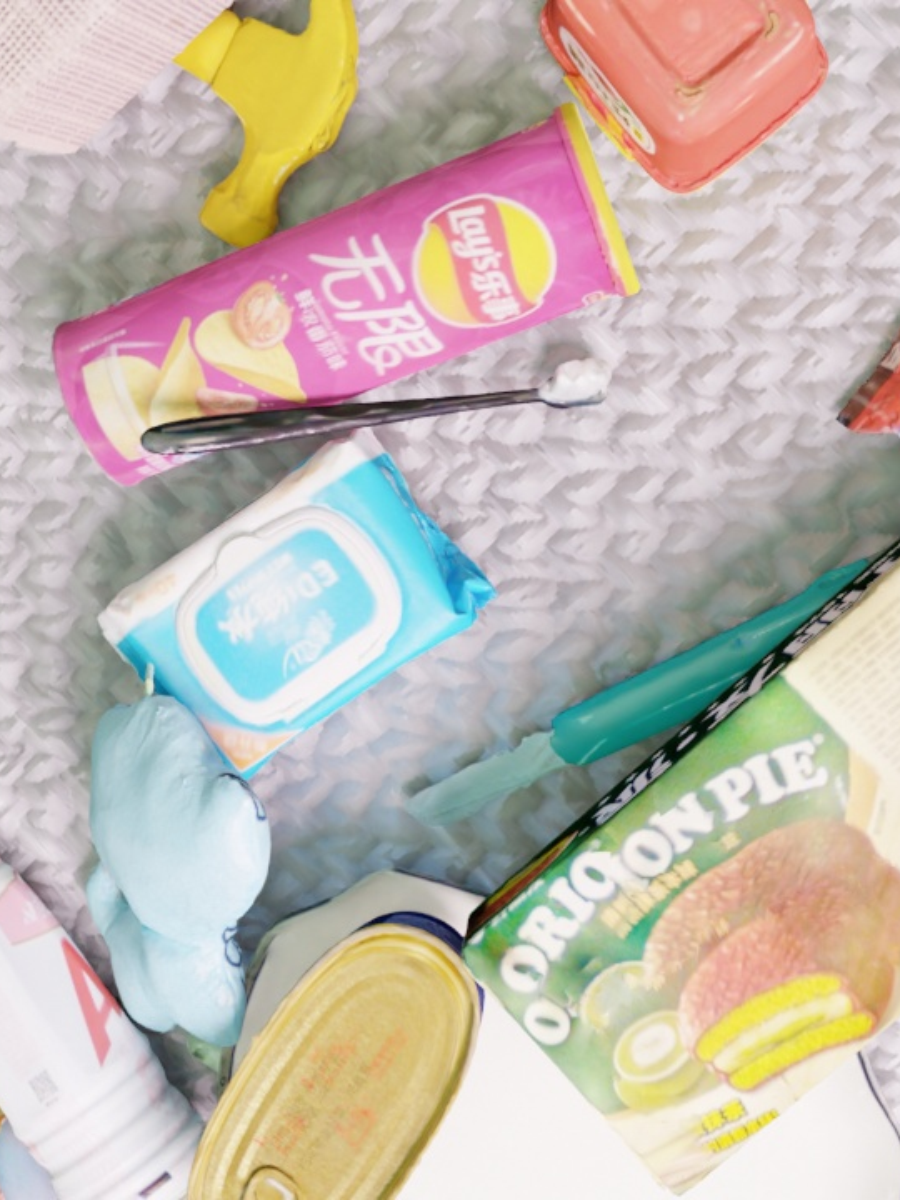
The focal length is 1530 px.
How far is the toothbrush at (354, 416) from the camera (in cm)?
56.1
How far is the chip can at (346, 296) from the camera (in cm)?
57.2
